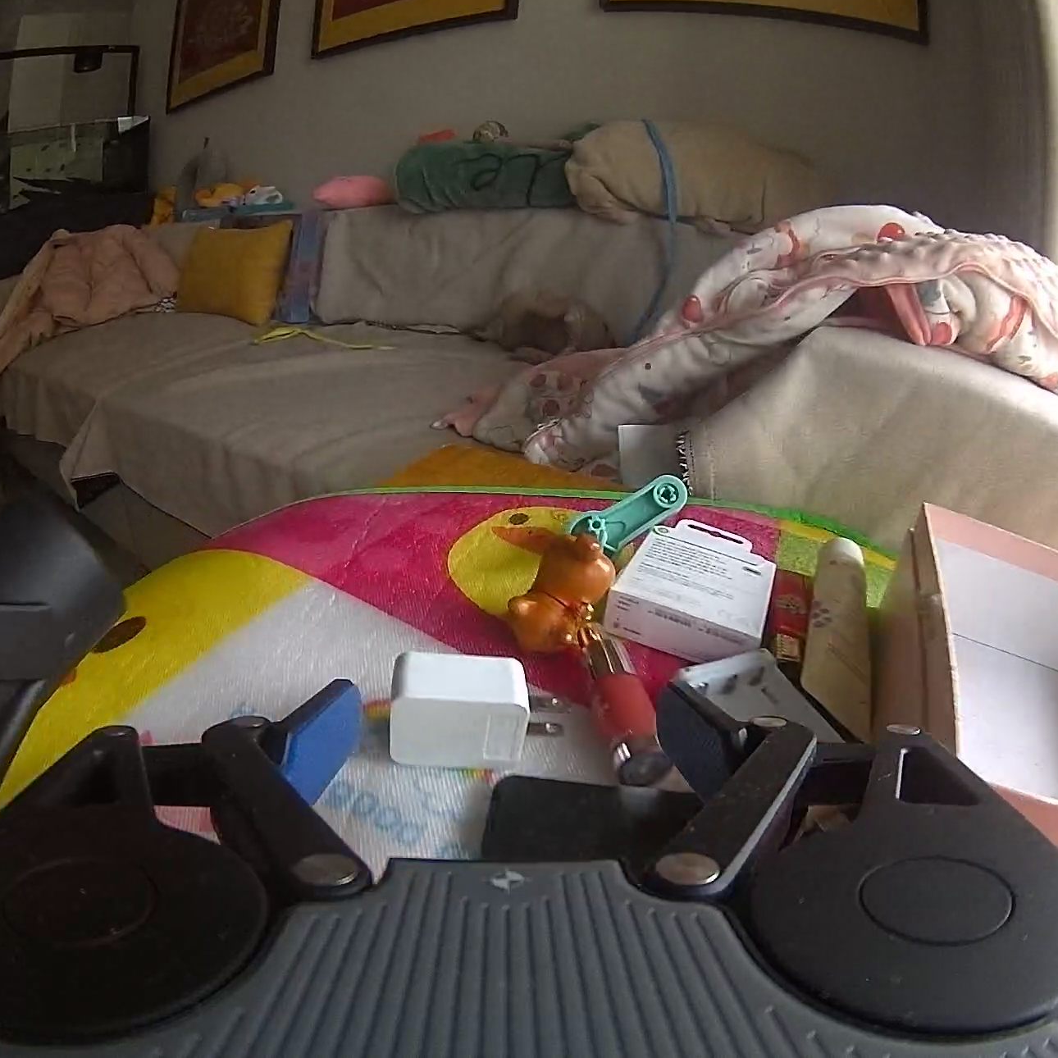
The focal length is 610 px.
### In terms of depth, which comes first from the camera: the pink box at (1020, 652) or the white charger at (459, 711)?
The white charger, it seems.

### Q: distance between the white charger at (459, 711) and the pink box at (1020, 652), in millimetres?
That's roughly 299 millimetres.

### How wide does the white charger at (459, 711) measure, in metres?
It measures about 0.042 metres.

